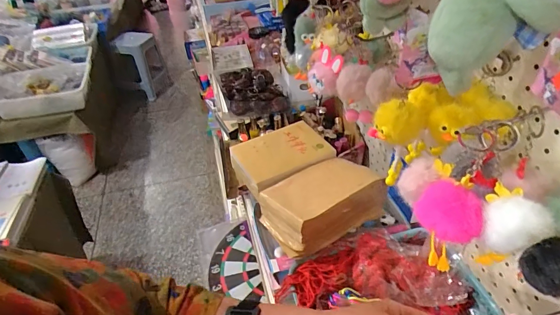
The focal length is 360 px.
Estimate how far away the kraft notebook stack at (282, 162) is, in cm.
71.0
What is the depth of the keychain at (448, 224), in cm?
33.9
